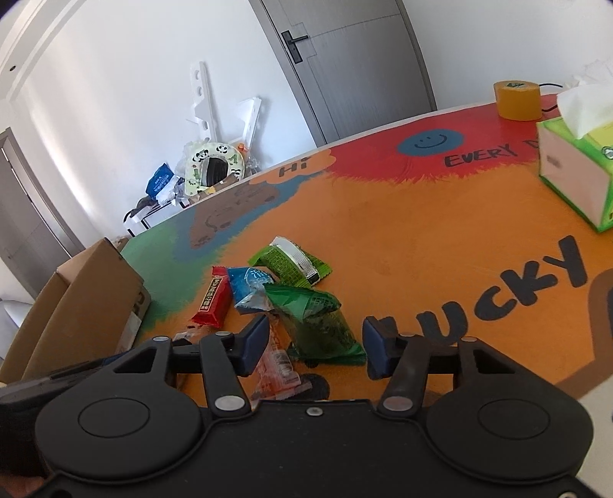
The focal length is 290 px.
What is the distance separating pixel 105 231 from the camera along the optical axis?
216.9 centimetres

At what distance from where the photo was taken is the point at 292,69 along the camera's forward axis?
1481mm

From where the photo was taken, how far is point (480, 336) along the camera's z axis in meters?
0.14

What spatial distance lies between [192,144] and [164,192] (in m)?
0.55

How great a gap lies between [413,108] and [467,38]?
0.81 m

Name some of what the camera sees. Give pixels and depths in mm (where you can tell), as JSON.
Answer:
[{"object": "tissue box", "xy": [575, 169]}, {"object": "green packet", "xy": [320, 326], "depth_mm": 150}]

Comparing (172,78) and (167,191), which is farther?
(167,191)

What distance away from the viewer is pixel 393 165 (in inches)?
12.82

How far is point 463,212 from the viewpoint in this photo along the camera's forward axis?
21.8 cm

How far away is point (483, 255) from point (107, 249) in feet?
1.16

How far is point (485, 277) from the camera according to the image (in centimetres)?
16.5

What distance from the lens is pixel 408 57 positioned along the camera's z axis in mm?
1413

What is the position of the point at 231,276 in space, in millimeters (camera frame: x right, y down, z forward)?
(-68, 19, 225)

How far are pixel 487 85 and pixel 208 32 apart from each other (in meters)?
1.58

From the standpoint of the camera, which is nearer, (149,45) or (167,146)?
(149,45)

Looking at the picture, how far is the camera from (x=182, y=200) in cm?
164.7

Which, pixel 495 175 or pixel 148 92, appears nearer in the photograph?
pixel 495 175

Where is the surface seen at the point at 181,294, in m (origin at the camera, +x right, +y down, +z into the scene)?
(-0.151, 0.047, 0.294)
